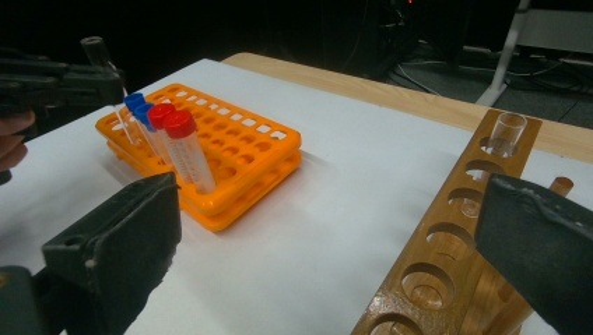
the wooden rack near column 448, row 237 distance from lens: 0.16 meters
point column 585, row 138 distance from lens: 0.35 meters
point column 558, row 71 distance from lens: 1.59 meters
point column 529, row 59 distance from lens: 1.71 meters
